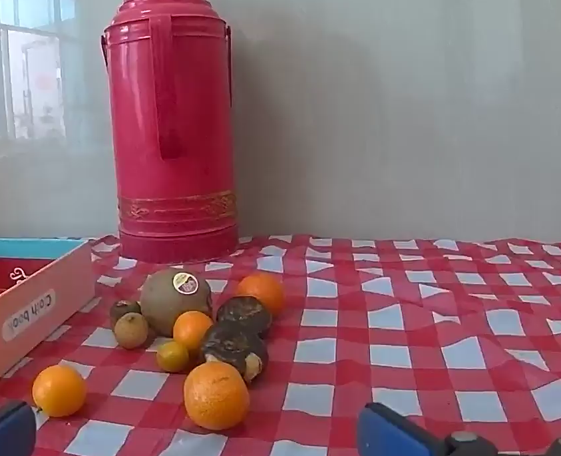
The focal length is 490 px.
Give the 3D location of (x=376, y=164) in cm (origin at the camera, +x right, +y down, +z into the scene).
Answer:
(13.2, -8.8, 66.1)

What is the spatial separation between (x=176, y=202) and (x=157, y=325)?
200 millimetres

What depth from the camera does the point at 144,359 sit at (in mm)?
336

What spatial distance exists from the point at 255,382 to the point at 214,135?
326 mm

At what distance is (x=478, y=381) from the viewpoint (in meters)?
0.305

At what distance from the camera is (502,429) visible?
0.252m

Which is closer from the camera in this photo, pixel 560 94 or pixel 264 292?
pixel 264 292

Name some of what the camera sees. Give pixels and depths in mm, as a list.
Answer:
- bigger orange (215, 395): 246 mm
- kiwi (174, 301): 380 mm

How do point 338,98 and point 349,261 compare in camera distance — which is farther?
point 338,98

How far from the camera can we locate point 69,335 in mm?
373

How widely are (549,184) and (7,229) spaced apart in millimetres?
850

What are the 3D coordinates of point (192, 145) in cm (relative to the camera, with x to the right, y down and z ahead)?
(-9.5, -9.2, 53.6)

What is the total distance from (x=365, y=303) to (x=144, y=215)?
0.887 feet

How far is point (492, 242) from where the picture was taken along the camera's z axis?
0.643 m

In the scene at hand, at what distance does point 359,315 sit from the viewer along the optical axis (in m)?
0.415

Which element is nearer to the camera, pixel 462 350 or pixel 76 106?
pixel 462 350

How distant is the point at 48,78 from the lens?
2.230 ft

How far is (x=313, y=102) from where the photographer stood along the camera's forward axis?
0.654 meters
